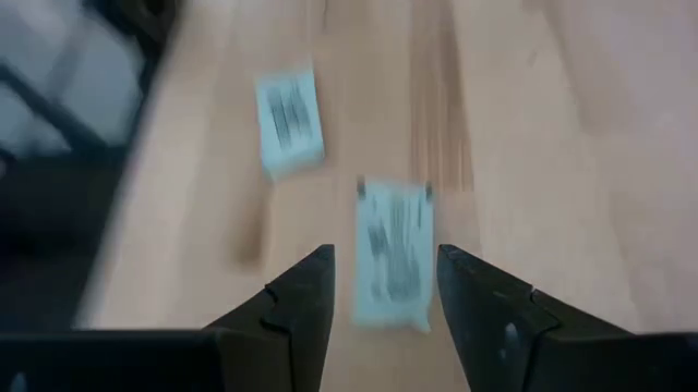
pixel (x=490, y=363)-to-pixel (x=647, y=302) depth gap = 5 centimeters.
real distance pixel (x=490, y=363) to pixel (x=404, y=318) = 7 centimeters.
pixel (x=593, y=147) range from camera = 14 centimeters.
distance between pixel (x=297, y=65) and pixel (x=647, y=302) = 20 centimeters.
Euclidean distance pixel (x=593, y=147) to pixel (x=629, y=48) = 5 centimeters.
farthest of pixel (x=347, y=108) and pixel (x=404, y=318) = Pixel (x=347, y=108).
